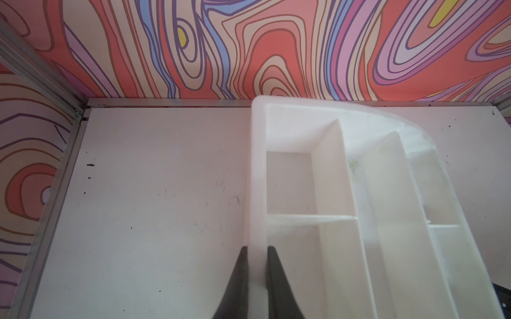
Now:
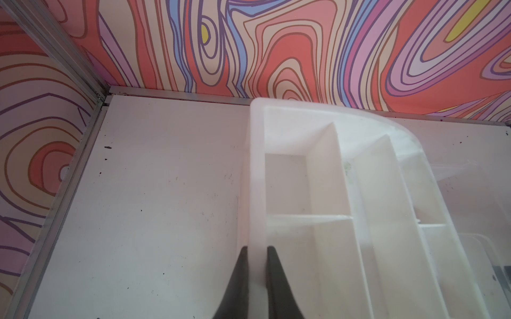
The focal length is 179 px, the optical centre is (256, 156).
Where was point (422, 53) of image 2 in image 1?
[407, 40]
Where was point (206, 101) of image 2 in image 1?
[191, 106]
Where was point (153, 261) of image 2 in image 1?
[148, 279]
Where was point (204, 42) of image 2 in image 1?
[182, 46]
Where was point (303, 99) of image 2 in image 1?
[291, 95]
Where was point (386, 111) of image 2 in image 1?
[375, 100]
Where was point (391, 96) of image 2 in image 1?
[379, 86]
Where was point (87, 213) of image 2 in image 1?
[75, 236]
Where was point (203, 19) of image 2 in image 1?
[178, 22]
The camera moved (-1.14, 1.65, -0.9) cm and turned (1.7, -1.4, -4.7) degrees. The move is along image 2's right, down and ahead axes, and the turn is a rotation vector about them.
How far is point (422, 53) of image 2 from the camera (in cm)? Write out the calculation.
Match in image 1: (407, 40)
Lens distortion: small, but non-square pixels can throw off triangulation
Estimated depth: about 38.0 cm
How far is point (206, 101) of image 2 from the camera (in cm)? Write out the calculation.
Match in image 1: (191, 106)
Lens distortion: small
Without the rotation = (191, 106) rotated by (-1.7, 1.4, 4.7) degrees = (200, 107)
Shift in x = 200 - 206 = -6 px, too small to triangulate
Estimated depth: about 44.7 cm
